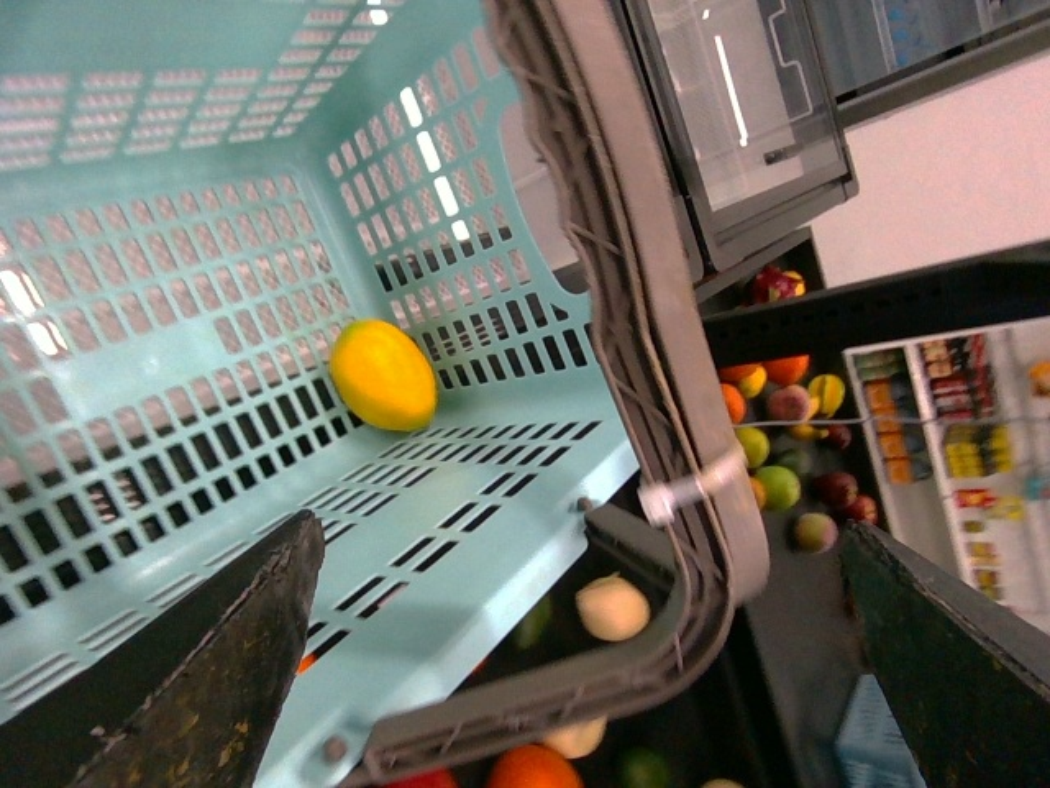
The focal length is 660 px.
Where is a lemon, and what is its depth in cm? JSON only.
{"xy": [386, 375], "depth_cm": 39.1}
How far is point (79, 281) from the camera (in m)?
0.324
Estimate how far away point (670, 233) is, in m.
0.146
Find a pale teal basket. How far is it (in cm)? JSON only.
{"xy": [197, 247], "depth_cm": 36.7}
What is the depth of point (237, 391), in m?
0.371
